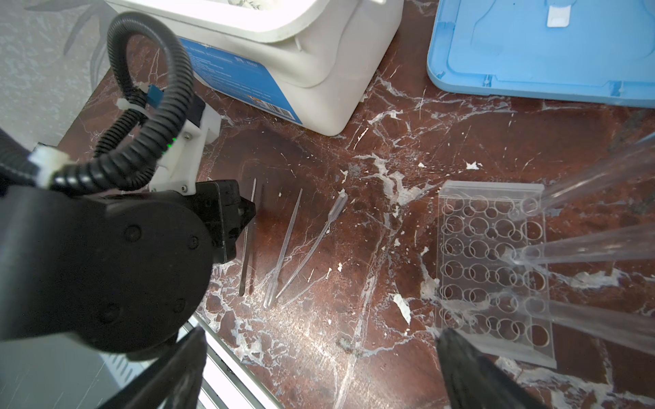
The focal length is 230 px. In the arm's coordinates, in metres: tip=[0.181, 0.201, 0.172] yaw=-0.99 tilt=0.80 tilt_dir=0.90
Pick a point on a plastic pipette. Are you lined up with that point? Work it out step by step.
Plastic pipette: pixel (342, 199)
Going straight down, the gripper lands at: (364, 300)
Error right in the image ≈ -0.018 m
Error up in the image ≈ 0.105 m
Image right, in the arm's axes = (cos(yaw), sin(yaw)) = (cos(-0.99), sin(-0.99)) = (0.549, -0.836)
Image up, in the arm's axes = (-sin(yaw), cos(yaw)) = (0.836, 0.549)
Move = error right × image right + error up × image up = -0.018 × (0.549, -0.836) + 0.105 × (0.836, 0.549) = (0.078, 0.073) m
Target = tip + move = (0.181, 0.201) + (0.078, 0.073) = (0.259, 0.274) m
Distance to move = √(0.078² + 0.073²) = 0.107 m
Lined up (within 0.02 m)? 0.107 ≥ 0.02, so no
